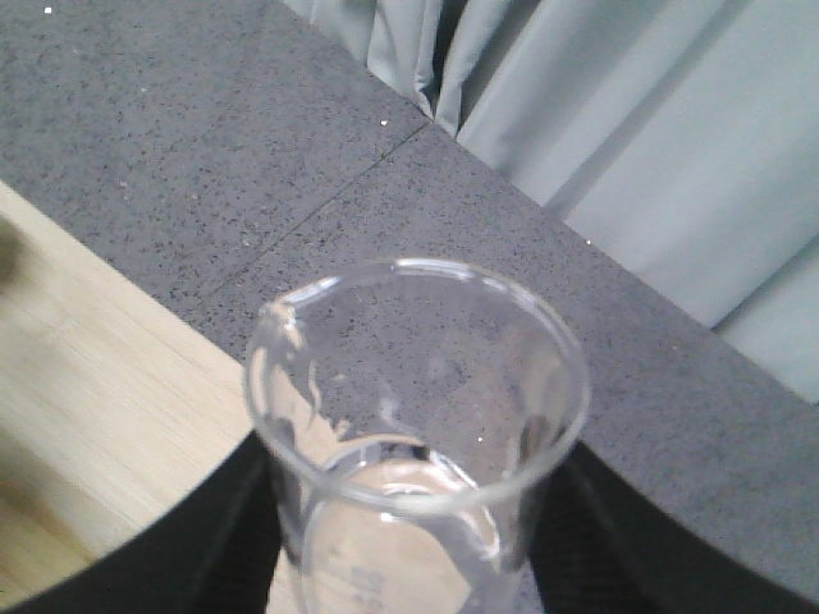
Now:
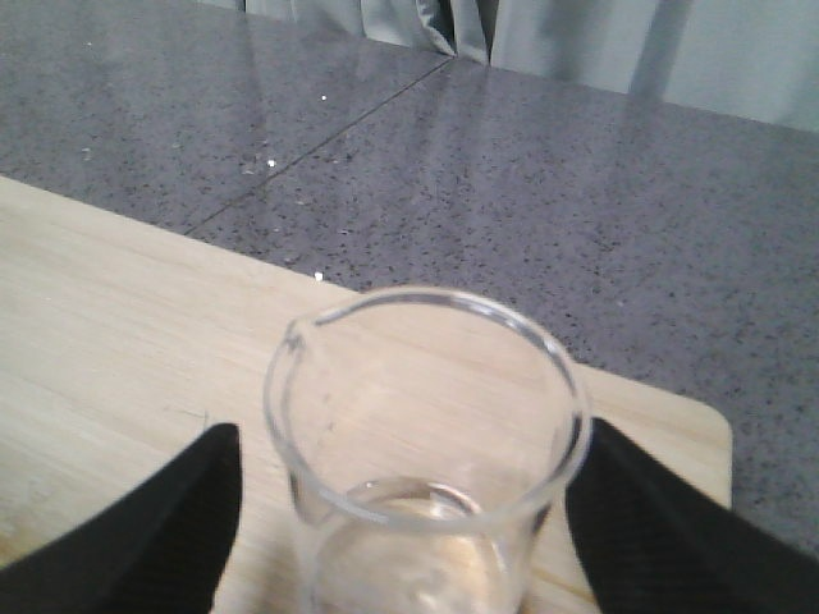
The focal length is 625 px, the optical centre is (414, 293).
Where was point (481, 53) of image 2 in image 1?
[452, 128]
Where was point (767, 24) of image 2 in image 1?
[653, 210]
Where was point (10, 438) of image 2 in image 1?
[100, 497]
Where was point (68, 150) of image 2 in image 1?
[110, 180]
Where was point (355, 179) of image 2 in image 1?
[322, 270]
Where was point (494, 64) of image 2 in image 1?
[458, 141]
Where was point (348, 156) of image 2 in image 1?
[322, 240]
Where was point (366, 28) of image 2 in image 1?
[369, 59]
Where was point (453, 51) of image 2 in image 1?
[432, 116]
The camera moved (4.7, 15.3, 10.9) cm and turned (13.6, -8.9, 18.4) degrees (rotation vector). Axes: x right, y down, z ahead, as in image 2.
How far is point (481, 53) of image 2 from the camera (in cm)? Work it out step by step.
Same point in image 1: (452, 128)
Lens distortion: small
Without the rotation = (452, 128) rotated by (-13.6, 8.9, -18.4) degrees = (517, 258)
Shift in y = 258 - 53 = 205 px
Pixels from centre = 258 - 293 = -35 px
Depth = (focal length * move down - pixels from centre * move ahead) / shift = (625 * 15.3 - (-35) * 10.9) / 205 = (9562.5 - (-381.5)) / 205 = 9944 / 205 = 48.5 cm
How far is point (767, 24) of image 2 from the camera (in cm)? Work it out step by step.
Same point in image 1: (653, 210)
Lens distortion: small
Without the rotation = (653, 210) rotated by (-13.6, 8.9, -18.4) degrees = (748, 265)
Shift in y = 265 - 24 = 241 px
Pixels from centre = 265 - 293 = -28 px
Depth = (focal length * move down - pixels from centre * move ahead) / shift = (625 * 15.3 - (-28) * 10.9) / 241 = (9562.5 - (-305.2)) / 241 = 9867.7 / 241 = 40.9 cm
